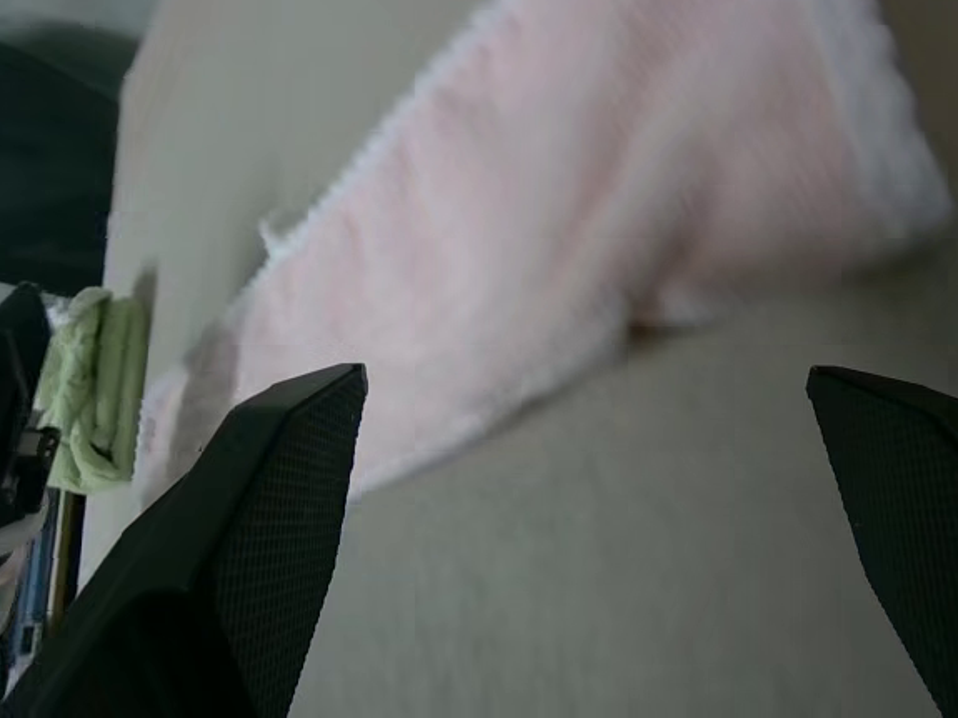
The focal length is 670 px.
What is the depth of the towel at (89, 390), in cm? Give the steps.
Real size ≈ 17.7 cm
Edge pixels: (77, 491), (101, 291)
Apparent size = √((101 − 77)² + (491 − 291)²) = 201 px
Distance = focal length × real size ÷ apparent size = 670 × 17.7 ÷ 201 = 59.0 cm
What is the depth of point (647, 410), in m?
0.153
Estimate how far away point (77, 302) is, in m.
0.566
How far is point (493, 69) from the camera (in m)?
0.199
